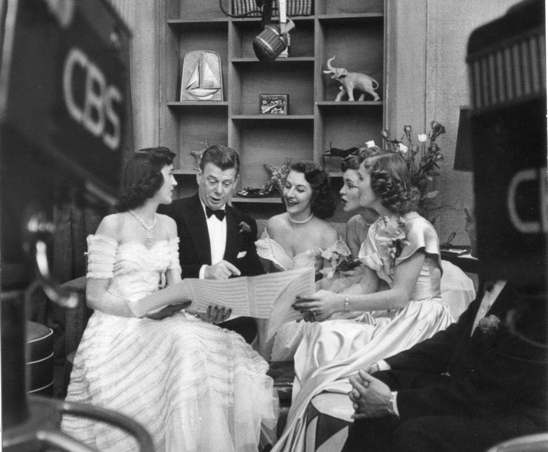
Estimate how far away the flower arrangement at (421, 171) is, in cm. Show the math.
Edges: (409, 124), (428, 220)
Actual size ≈ 29.3 cm
Size in pixels = √((428 − 409)² + (220 − 124)²) = 98 px
Focal length ≈ 620 px
Distance from the camera = focal length × actual size ÷ size in pixels = 620 × 29.3 ÷ 98 = 185.4 cm
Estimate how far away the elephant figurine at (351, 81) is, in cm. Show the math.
Edges: (323, 70), (378, 100)
Actual size ≈ 19.6 cm
Size in pixels = √((378 − 323)² + (100 − 70)²) = 63 px
Distance from the camera = focal length × actual size ÷ size in pixels = 620 × 19.6 ÷ 63 = 192.9 cm
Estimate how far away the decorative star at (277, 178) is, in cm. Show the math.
Edges: (290, 158), (264, 190)
Actual size ≈ 13.1 cm
Size in pixels = √((290 − 264)² + (190 − 158)²) = 41 px
Distance from the camera = focal length × actual size ÷ size in pixels = 620 × 13.1 ÷ 41 = 198.1 cm
